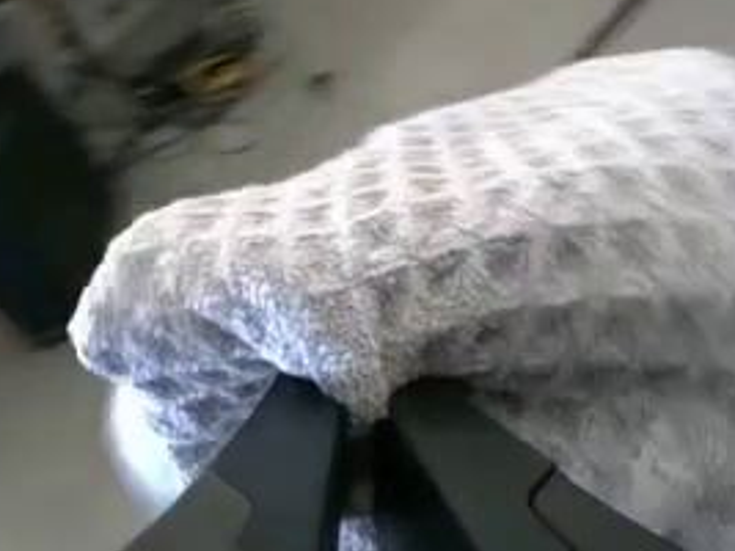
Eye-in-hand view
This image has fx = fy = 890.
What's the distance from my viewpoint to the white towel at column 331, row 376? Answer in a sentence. Seen from the camera, the white towel at column 331, row 376 lies at a depth of 9.3 centimetres.
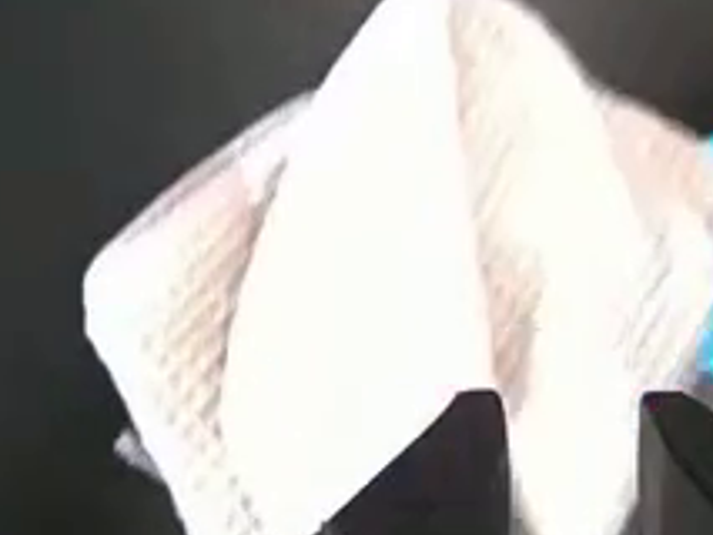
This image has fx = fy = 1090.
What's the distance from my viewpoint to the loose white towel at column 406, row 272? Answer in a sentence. Seen from the camera, the loose white towel at column 406, row 272 lies at a depth of 30.2 centimetres.
